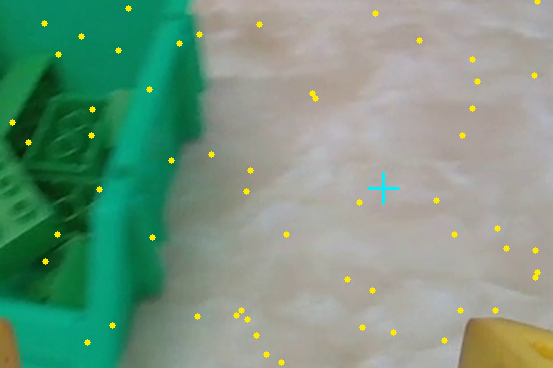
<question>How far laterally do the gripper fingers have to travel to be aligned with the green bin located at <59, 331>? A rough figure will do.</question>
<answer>left by 6 centimetres</answer>
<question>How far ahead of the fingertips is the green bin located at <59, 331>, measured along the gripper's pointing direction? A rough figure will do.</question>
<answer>10 centimetres</answer>
